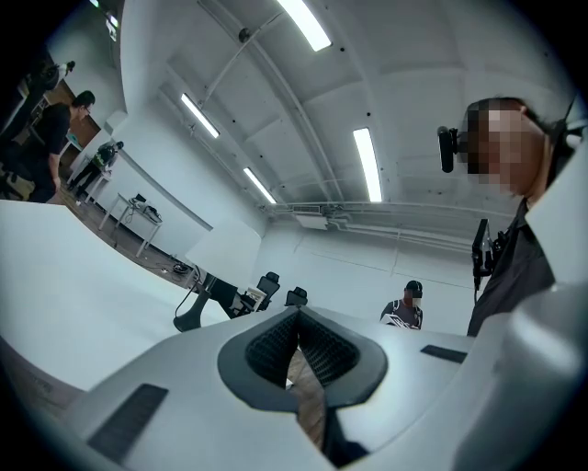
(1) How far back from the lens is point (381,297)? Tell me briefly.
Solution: About 2.46 m.
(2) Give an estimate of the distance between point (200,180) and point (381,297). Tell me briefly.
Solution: Roughly 5.23 m.
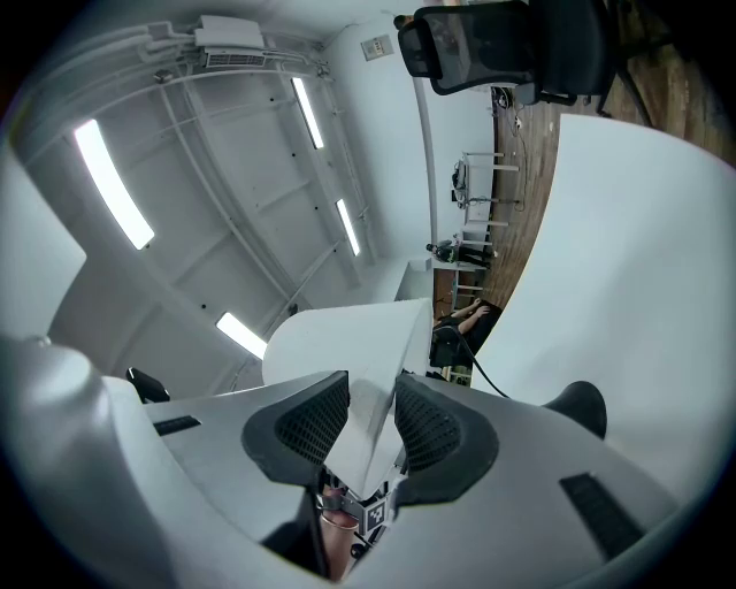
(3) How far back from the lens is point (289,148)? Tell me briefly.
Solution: About 2.28 m.
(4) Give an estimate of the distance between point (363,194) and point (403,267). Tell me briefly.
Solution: Roughly 2.15 m.
